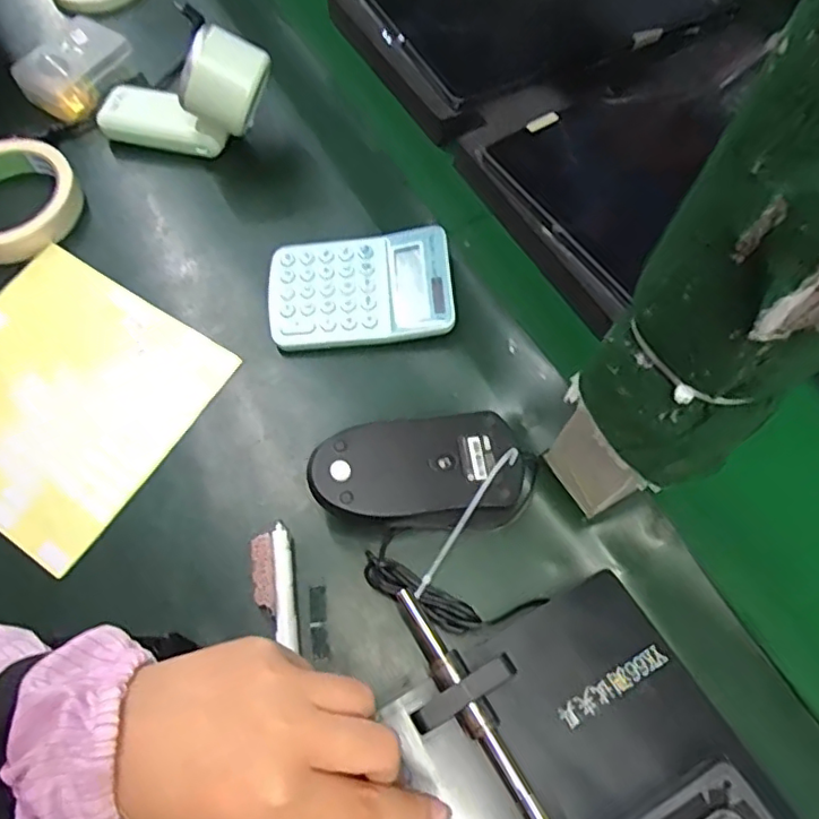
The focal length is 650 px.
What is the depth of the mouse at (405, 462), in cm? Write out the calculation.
Endpoints: (307, 470), (529, 470)
True span ~ 12.3 cm
Apparent span = 529 - 307 = 222 px
Depth = focal length * true span / apparent span = 650 * 12.3 / 222 = 36.0 cm
